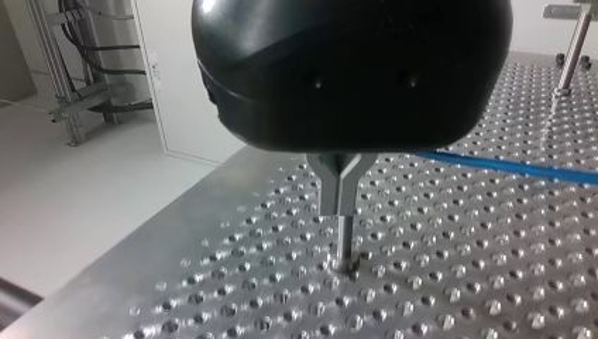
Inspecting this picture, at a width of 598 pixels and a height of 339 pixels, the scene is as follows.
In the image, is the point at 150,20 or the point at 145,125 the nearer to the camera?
the point at 150,20

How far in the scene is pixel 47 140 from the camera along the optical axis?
195.8 centimetres

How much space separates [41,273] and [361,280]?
1.298 metres

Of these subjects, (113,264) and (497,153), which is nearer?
(113,264)

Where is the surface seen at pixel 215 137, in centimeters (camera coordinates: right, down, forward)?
(-33.5, -15.7, 164.0)

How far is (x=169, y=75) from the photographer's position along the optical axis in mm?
1589

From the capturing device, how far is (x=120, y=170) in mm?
1723

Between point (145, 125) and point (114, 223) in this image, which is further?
point (145, 125)

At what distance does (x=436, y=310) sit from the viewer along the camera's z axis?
22.0 centimetres

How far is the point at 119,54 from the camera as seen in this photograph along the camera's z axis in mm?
1934

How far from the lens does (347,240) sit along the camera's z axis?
0.782ft

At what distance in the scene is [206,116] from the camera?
1.607 meters

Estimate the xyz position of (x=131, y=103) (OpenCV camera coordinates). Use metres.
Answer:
(-0.815, -0.358, 2.055)

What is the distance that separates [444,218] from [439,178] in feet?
0.170

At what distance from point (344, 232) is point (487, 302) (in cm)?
8.2

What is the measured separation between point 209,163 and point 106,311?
1.537 m

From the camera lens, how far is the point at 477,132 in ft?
1.306
